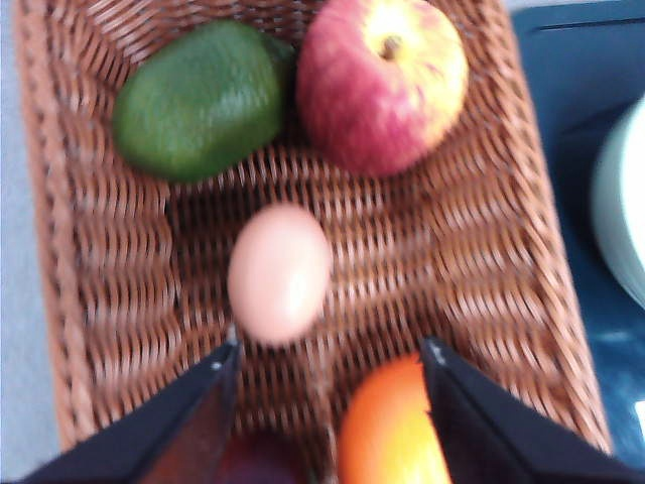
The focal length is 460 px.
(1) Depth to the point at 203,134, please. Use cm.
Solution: Roughly 18.0 cm.
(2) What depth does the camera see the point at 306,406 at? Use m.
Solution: Roughly 0.218 m.
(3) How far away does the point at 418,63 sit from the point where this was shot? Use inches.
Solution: Roughly 6.8 in.
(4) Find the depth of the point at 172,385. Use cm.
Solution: Roughly 9.8 cm.
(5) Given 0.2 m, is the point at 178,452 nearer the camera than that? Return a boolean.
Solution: True
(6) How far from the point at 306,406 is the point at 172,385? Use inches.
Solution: Roughly 5.2 in.
